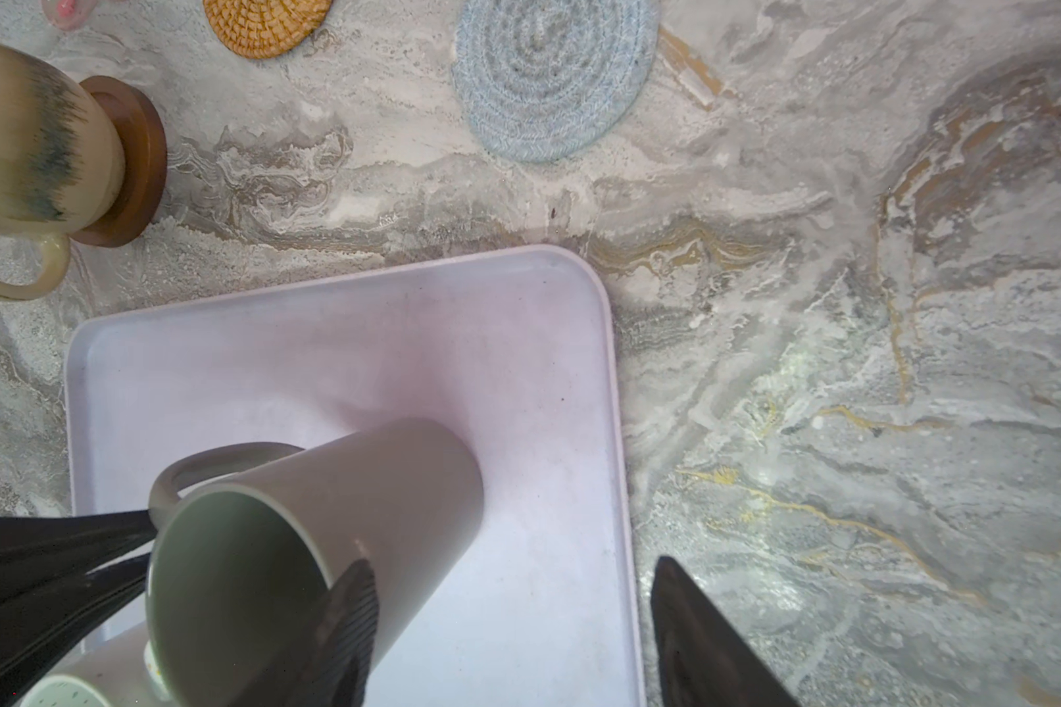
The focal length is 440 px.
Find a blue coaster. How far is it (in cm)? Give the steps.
Location: (561, 16)
Endpoints: (456, 54), (653, 54)
Apparent size = 653 - 456 = 197 px
Real size ~ 9.9 cm
Depth = focal length * real size / apparent size = 440 * 9.9 / 197 = 22.1 cm
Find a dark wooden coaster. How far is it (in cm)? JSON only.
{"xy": [127, 106], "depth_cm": 30.0}
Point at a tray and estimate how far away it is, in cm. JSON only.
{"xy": [473, 342], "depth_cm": 23.5}
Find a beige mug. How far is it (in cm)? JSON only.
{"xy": [0, 155], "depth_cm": 23.3}
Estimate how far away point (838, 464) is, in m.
0.19
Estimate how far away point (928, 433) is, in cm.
18.0
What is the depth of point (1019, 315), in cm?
17.1
